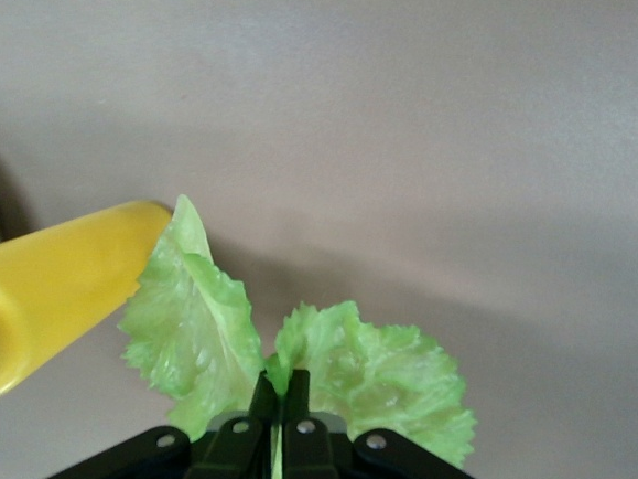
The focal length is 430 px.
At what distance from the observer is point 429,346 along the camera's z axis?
6.22 inches

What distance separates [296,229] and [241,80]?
0.088 m

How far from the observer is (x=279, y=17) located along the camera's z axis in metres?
0.224

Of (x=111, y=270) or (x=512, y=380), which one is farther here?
(x=512, y=380)

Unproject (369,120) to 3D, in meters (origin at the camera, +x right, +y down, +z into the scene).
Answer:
(0.027, -0.064, 0.231)

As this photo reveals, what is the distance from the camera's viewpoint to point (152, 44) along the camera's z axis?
9.27 inches

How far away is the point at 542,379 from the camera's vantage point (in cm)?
25.4

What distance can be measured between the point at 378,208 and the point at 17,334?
0.175 metres

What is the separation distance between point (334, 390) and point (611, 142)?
0.622ft

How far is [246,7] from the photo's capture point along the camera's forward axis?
225 millimetres

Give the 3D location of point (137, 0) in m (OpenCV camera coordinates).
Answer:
(-0.100, -0.131, 0.231)

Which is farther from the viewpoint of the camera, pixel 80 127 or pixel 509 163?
pixel 80 127

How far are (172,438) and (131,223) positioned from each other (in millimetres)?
144

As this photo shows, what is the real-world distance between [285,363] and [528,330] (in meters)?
0.165

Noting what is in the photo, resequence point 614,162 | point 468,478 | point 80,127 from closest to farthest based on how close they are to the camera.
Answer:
1. point 468,478
2. point 614,162
3. point 80,127

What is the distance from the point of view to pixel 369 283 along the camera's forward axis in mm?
252

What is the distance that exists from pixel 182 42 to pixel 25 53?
9.7cm

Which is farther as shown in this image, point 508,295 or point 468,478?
point 508,295

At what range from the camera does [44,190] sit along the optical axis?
0.264m

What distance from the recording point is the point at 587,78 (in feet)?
0.702

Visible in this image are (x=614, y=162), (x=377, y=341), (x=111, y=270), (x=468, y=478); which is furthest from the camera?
(x=614, y=162)

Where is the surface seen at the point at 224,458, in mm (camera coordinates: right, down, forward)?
(-23, 54, 103)

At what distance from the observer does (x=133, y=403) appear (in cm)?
29.6
